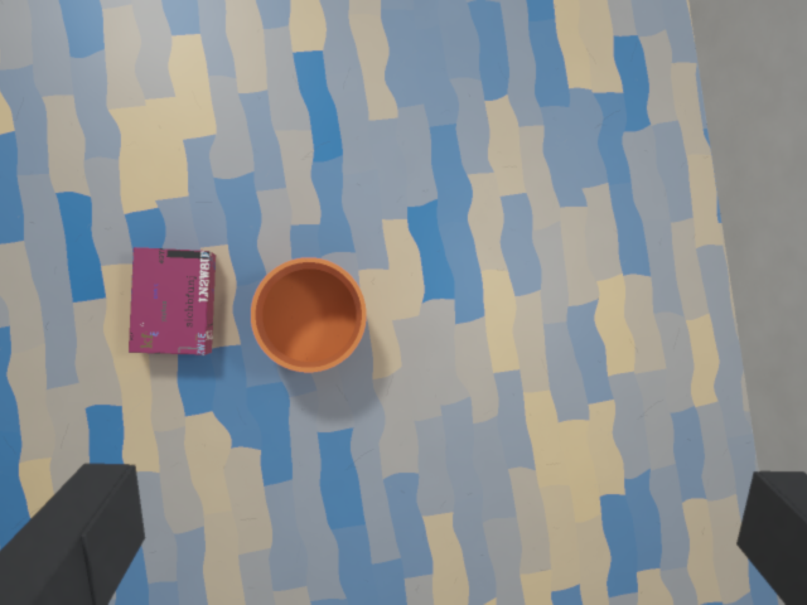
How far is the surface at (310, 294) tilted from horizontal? 0 deg
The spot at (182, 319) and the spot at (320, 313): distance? 9.7 cm
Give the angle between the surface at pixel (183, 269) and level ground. 0 deg
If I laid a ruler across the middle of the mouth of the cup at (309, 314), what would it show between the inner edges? 6.9 cm
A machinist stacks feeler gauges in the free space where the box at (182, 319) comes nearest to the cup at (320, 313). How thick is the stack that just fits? 3.3 cm
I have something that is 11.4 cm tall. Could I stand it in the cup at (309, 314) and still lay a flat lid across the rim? Nope
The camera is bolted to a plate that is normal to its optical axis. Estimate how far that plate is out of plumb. 81 deg
